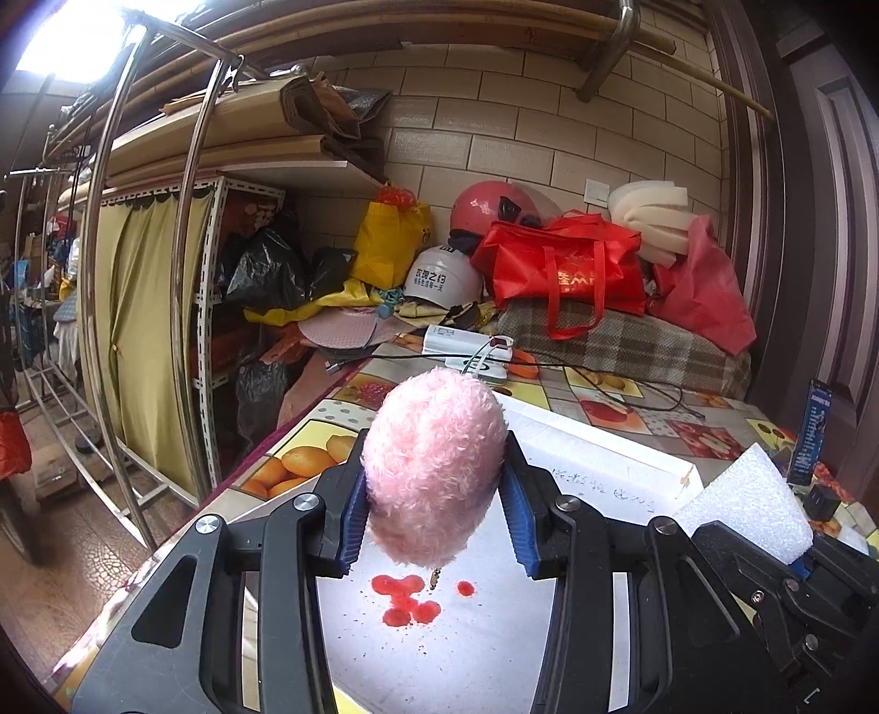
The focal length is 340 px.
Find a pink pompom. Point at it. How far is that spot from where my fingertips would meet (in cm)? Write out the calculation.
Where the fingertips would meet: pixel (434, 448), depth ~ 13.1 cm
Pink pompom: pixel (438, 435), depth ~ 8.5 cm
Forward = object depth - fingertip depth = 8.5 - 13.1 = -4.6 cm
Right of the fingertips ~ 0.1 cm
Down from the fingertips ~ -1.5 cm
Total distance = sqrt(forward**2 + right**2 + down**2) = sqrt((-4.6)**2 + 0.1**2 + (-1.5)**2) = 4.8 cm
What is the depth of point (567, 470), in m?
0.30
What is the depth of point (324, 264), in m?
0.85
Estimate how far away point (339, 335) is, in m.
0.81
